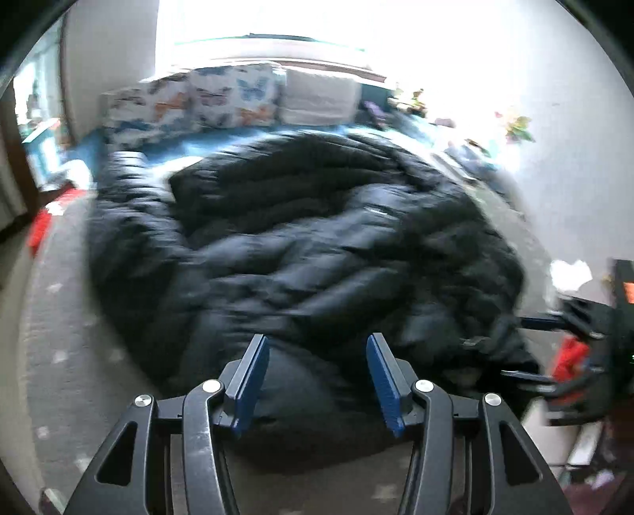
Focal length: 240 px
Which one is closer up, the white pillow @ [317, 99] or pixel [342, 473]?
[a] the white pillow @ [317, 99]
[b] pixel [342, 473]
b
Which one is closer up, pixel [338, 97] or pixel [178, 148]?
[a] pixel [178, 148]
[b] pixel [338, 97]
a
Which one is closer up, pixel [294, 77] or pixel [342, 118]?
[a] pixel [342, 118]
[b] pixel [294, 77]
b
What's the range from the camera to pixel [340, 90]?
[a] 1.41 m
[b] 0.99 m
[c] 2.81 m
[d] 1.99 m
a
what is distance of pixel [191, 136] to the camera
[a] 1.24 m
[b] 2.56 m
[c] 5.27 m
a
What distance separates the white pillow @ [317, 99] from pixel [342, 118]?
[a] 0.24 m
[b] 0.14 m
a
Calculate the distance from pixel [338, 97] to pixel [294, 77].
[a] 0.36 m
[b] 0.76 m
a
